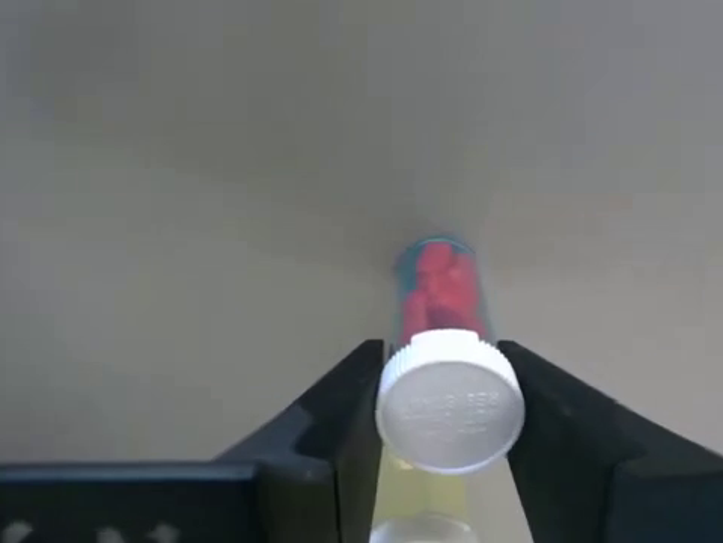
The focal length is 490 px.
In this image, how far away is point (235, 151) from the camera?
12.5 cm

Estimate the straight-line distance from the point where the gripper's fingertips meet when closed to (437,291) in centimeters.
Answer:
1.6

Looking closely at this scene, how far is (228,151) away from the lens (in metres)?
0.12

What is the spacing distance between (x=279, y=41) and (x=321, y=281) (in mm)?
63

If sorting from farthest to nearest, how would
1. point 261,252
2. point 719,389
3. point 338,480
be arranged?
point 719,389, point 261,252, point 338,480

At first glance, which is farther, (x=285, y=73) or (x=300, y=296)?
(x=300, y=296)

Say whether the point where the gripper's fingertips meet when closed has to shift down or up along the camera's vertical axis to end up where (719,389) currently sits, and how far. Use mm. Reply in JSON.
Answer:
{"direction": "down", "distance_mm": 26}

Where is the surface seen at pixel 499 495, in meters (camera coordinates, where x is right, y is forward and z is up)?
(0.057, 0.195, -0.092)

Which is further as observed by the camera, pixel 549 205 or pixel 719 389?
pixel 719 389

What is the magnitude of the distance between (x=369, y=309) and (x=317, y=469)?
95 mm

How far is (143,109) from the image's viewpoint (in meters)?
0.12

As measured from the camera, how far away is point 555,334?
15.9cm

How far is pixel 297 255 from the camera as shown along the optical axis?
0.456 feet

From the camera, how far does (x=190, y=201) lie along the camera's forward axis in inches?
5.16

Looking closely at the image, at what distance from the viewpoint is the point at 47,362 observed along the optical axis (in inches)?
6.10

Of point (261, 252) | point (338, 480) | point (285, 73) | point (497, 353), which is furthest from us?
point (261, 252)

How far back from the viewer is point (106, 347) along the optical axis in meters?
0.15

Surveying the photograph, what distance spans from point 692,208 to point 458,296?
8.7 cm

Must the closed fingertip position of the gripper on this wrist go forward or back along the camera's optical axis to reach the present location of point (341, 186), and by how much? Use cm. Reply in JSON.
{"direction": "forward", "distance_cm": 2.2}

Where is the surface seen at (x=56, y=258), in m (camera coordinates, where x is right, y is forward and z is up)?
(-0.084, 0.141, 0.003)

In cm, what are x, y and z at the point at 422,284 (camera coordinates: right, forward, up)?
(1.5, 11.7, -0.3)

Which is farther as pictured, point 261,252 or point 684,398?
point 684,398

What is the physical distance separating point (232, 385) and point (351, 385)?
0.09 m

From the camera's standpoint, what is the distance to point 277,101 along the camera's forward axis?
0.12 metres

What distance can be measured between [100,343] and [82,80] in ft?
0.24

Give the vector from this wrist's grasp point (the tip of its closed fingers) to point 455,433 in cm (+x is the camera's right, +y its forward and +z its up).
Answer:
(-0.2, -2.8, -0.7)

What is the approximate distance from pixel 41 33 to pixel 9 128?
0.03 metres
